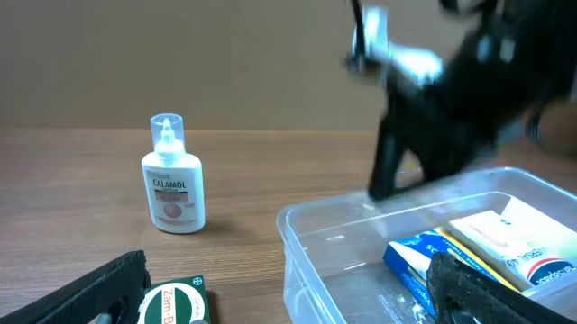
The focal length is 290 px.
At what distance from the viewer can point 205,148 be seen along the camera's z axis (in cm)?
54.0

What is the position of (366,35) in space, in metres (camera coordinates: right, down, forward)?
(0.059, -0.097, 0.222)

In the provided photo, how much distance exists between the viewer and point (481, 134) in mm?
177

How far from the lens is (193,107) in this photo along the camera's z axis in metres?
0.58

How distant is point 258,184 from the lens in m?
0.45

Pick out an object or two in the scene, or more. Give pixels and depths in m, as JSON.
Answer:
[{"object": "white box", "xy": [491, 236], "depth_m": 0.323}]

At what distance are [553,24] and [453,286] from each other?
0.472 feet

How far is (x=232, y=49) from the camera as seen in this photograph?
542mm

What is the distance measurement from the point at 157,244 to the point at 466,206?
37.4 centimetres

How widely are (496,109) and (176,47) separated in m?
0.51

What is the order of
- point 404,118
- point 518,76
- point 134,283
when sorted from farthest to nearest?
1. point 404,118
2. point 518,76
3. point 134,283

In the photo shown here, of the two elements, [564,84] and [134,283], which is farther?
[564,84]

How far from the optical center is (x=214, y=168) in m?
0.48

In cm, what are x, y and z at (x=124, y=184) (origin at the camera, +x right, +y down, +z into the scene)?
(-23.6, 3.2, 41.8)

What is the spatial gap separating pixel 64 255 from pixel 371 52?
35.6cm

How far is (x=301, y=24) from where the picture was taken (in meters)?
0.54

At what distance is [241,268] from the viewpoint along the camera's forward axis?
30.7cm

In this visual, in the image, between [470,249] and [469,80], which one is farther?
[470,249]
